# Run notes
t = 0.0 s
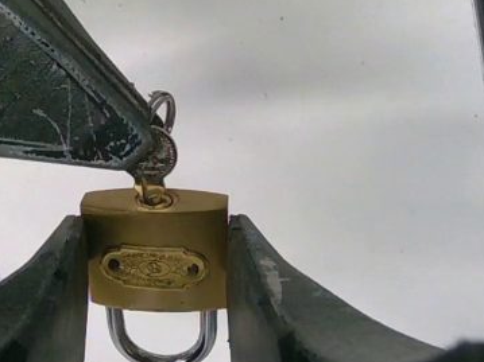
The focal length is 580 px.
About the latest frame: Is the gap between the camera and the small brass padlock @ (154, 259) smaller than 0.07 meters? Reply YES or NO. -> NO
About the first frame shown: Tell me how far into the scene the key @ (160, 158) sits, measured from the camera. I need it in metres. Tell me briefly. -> Depth: 0.134 meters.
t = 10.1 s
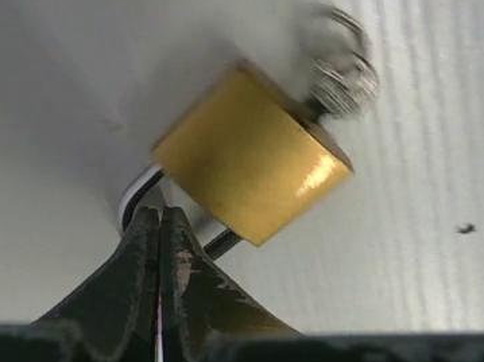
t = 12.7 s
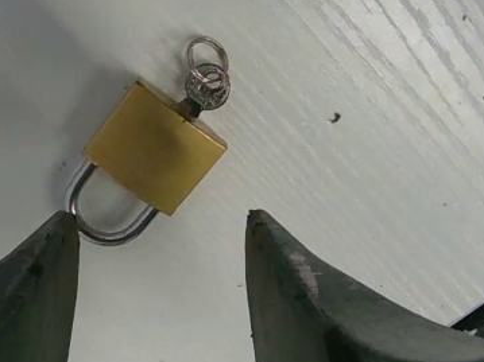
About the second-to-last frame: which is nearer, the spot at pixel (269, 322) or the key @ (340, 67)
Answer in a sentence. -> The nearer one is the spot at pixel (269, 322).
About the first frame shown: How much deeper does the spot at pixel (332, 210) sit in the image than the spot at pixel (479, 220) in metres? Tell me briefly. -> Roughly 0.060 meters.
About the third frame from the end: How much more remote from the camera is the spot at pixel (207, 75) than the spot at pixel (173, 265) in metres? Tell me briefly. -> Just about 0.300 meters.
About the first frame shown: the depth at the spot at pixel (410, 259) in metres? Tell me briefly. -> 0.405 meters.
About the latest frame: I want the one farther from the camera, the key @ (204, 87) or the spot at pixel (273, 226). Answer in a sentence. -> The farther one is the key @ (204, 87).
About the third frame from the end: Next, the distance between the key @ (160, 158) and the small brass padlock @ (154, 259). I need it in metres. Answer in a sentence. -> I'd say 0.024 meters.
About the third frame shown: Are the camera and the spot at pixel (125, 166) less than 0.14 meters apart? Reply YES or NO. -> NO
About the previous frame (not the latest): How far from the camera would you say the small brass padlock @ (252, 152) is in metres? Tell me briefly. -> Estimated at 0.133 meters.
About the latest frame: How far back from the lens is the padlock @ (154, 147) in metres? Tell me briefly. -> About 0.184 meters.
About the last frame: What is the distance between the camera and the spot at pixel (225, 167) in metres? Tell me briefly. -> Roughly 0.202 meters.
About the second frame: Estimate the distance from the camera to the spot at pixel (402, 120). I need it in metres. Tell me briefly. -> About 0.145 meters.
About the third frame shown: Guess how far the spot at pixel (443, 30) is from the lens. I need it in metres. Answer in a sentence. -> It's 0.193 meters away.
